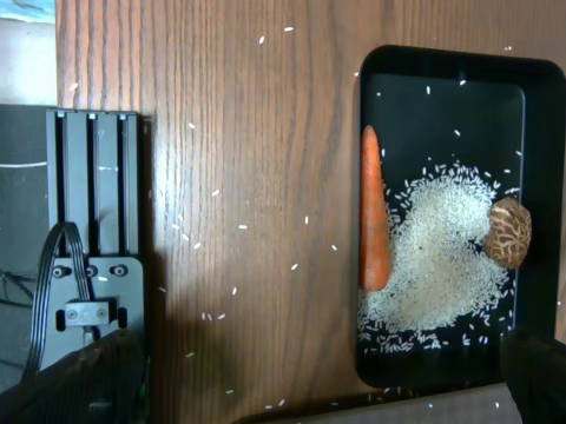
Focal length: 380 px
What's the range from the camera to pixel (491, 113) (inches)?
The camera is 13.0 in from pixel (491, 113).
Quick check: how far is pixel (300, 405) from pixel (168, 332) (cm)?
roughly 13.1 cm
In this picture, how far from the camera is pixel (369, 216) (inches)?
11.9 in.
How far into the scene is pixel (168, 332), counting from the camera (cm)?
The depth is 31.9 cm.
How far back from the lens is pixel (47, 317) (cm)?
Around 27.8 cm.
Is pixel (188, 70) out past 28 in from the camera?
nope
